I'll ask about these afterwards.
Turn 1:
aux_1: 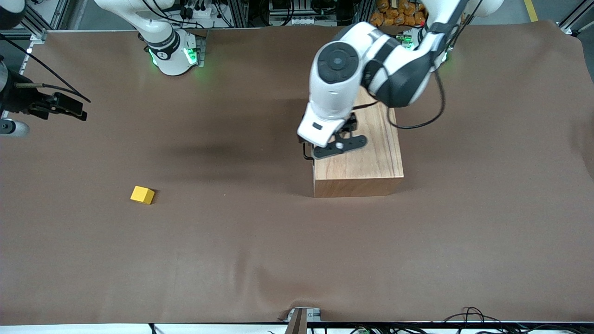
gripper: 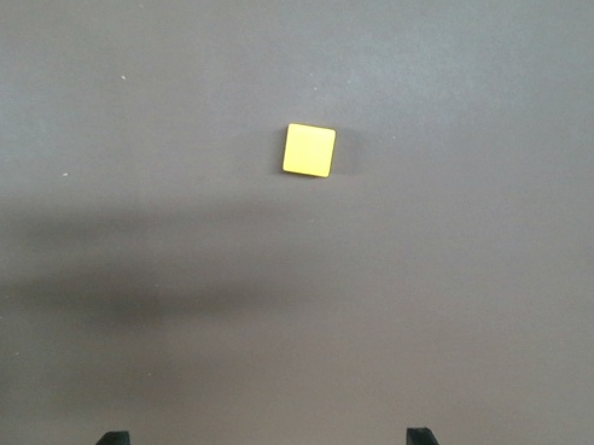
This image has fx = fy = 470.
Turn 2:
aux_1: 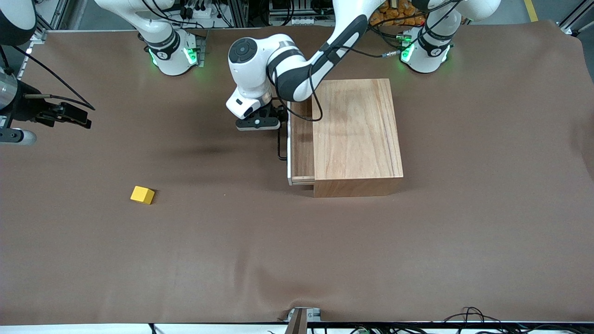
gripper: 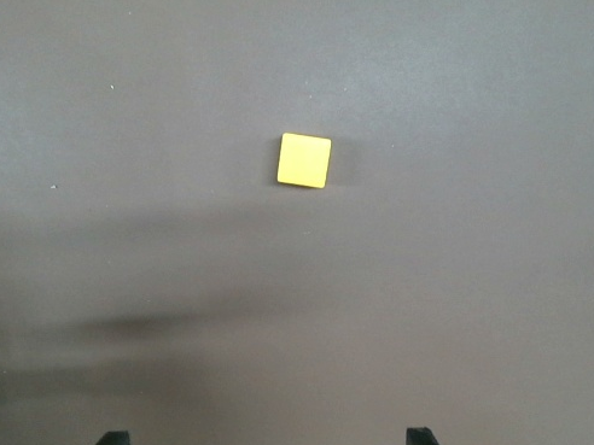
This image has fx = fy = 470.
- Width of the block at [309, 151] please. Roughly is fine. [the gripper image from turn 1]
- 6 centimeters.
